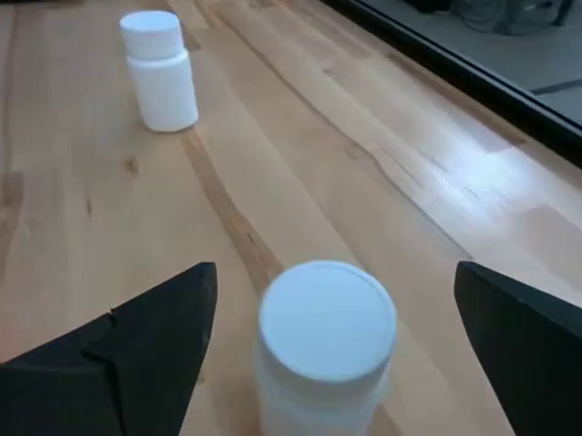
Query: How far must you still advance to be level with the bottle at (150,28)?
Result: For the fingertips to be even with the bottle at (150,28), the arm must advance 169 millimetres.
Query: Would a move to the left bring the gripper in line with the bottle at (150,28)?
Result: yes
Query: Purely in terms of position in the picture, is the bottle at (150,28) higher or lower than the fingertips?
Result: The bottle at (150,28) is higher in the picture.
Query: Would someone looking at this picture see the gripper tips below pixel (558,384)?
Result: No.
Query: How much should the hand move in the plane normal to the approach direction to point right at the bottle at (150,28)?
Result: In the end effector's frame, pointing the fingers straight at the bottle at (150,28) calls for a shift of 107 millimetres left and 79 millimetres up.
